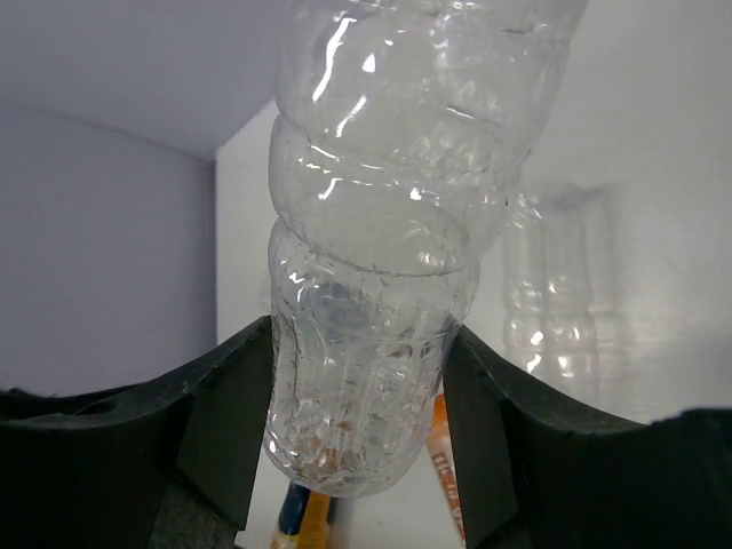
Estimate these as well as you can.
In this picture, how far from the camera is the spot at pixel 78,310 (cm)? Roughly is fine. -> Roughly 71 cm
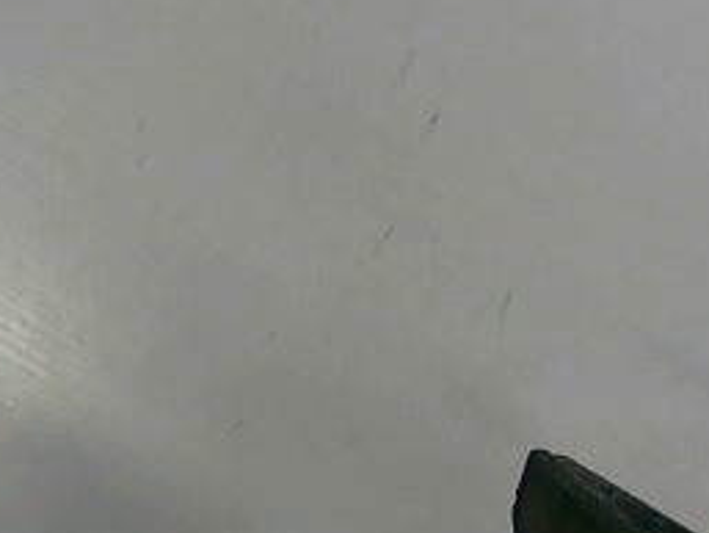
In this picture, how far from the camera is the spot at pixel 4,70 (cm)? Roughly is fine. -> Roughly 42 cm
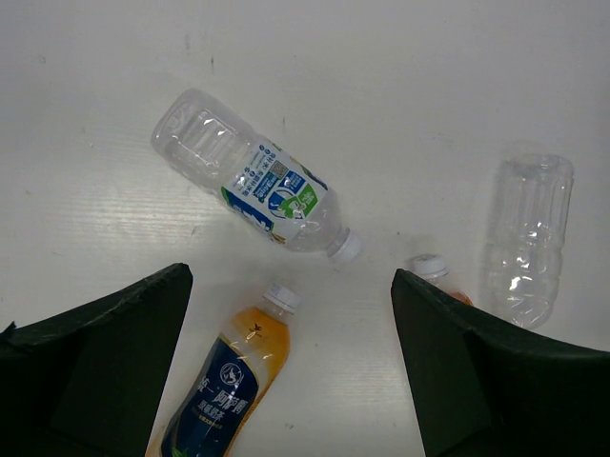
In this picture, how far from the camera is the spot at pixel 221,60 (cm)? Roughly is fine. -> Roughly 35 cm
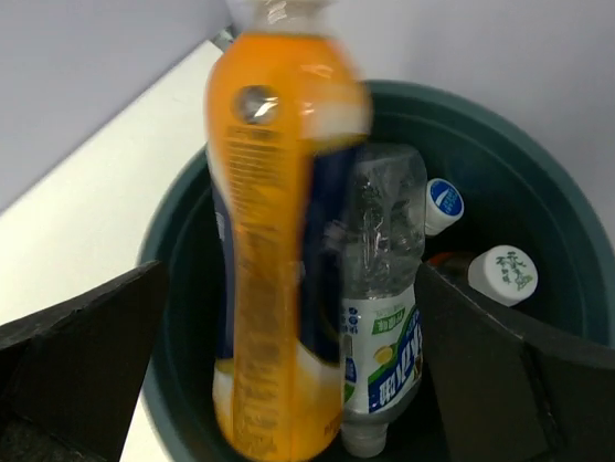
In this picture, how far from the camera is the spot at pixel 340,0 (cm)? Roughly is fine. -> Roughly 35 cm
